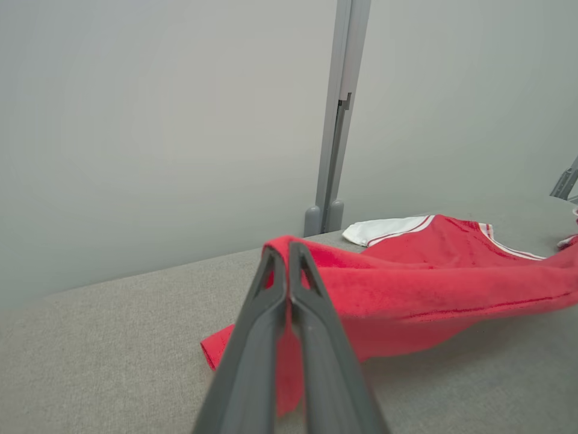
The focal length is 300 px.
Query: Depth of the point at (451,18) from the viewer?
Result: approx. 23.4 in
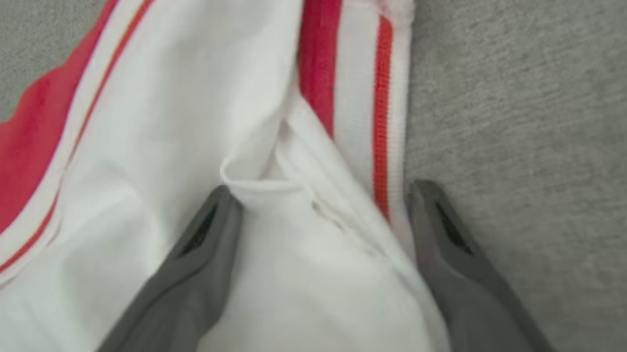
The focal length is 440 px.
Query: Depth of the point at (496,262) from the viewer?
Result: approx. 3.3 in
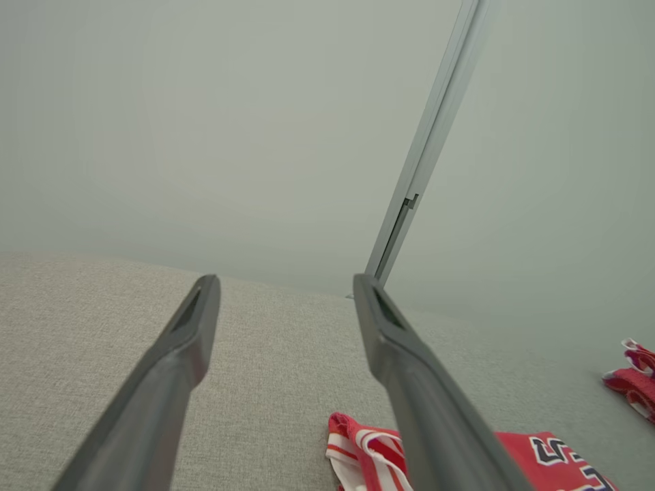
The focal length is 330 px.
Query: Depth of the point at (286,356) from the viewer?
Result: approx. 12.3 in
